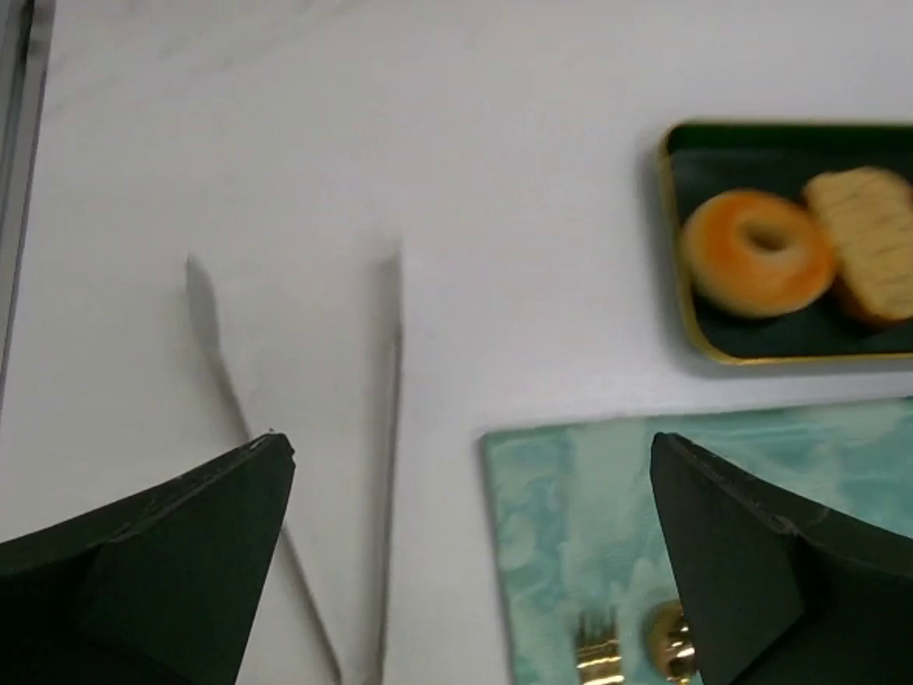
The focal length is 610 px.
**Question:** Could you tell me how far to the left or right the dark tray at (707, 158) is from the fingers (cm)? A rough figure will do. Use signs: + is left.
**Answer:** -17

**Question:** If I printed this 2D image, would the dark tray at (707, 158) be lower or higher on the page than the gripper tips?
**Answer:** higher

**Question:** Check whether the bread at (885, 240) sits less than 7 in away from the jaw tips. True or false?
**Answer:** false

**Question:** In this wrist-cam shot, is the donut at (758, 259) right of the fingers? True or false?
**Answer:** true

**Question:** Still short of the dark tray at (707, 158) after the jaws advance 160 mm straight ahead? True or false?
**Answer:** true

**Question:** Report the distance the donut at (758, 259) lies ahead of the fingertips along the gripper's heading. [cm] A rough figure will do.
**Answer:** 22

